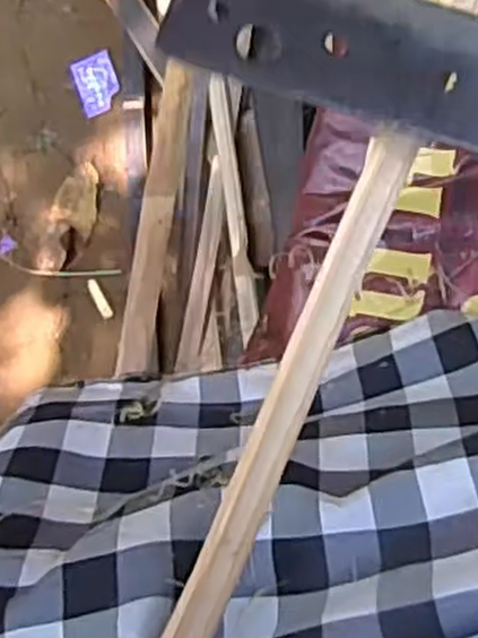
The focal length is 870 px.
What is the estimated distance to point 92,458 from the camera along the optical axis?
0.581 m

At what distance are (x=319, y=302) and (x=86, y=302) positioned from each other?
0.851 meters

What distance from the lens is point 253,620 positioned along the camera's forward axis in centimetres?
46.7

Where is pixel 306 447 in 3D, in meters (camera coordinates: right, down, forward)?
(0.042, 0.078, 0.538)

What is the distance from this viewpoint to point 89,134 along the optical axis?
3.998ft

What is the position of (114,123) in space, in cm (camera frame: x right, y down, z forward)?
(-16.7, -26.6, 120.5)

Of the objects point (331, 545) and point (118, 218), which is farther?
point (118, 218)

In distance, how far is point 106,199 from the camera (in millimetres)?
1211

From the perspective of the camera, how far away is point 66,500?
1.810ft

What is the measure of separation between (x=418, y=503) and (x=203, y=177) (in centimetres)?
57.5

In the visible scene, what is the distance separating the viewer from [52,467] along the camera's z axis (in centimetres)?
57.2

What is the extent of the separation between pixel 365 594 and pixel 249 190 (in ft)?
1.786

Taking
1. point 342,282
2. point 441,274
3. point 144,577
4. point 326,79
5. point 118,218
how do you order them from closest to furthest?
point 326,79, point 342,282, point 144,577, point 441,274, point 118,218

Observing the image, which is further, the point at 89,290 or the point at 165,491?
the point at 89,290

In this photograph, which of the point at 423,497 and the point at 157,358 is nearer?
the point at 423,497

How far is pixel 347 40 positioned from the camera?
38.2 centimetres

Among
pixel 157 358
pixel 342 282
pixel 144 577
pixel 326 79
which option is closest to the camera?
pixel 326 79

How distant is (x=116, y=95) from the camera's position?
1201mm

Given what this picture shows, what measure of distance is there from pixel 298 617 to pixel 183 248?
1.850ft

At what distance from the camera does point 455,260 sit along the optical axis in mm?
631

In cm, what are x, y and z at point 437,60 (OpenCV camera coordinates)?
(9.3, -12.0, 39.5)

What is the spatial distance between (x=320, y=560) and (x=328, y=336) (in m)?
0.131

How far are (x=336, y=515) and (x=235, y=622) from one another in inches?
2.99
